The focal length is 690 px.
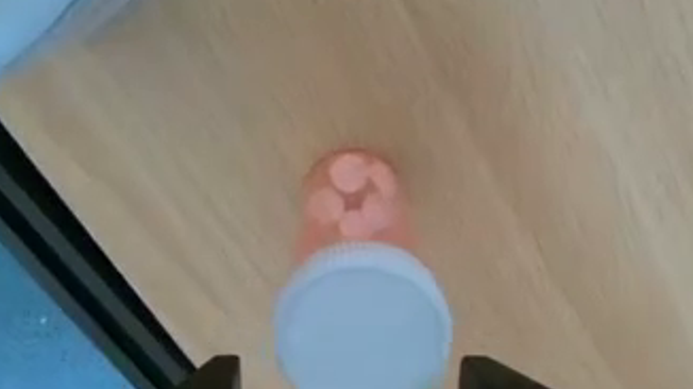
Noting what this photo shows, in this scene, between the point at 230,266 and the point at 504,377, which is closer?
the point at 504,377

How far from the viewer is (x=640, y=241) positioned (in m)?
0.159

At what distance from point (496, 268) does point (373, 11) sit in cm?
6.5

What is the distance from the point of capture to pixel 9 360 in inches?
46.07

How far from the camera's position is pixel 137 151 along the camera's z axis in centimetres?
15.2

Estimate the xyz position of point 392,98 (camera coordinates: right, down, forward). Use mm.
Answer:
(9, -20, 148)

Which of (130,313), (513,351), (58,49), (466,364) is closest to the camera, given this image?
(466,364)

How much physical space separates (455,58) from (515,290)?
56 millimetres

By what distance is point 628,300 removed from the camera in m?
0.164

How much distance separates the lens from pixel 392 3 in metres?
0.142

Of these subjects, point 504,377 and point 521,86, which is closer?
point 504,377

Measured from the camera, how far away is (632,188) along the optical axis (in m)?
0.155

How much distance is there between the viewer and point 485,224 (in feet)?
0.518

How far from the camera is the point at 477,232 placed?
0.159 metres

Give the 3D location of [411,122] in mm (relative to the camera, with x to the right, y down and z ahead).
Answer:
(13, -15, 150)

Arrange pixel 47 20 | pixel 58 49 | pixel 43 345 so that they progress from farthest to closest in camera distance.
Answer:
pixel 43 345
pixel 58 49
pixel 47 20

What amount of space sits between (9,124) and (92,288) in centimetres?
6.7

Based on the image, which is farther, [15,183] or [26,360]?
[26,360]

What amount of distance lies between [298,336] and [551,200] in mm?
80

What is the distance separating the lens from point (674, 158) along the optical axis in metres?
0.152

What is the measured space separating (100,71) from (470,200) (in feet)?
0.279

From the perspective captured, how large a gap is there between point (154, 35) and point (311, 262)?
0.233 ft

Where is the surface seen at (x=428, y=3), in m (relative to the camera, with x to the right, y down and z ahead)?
(0.016, -0.037, 0.142)
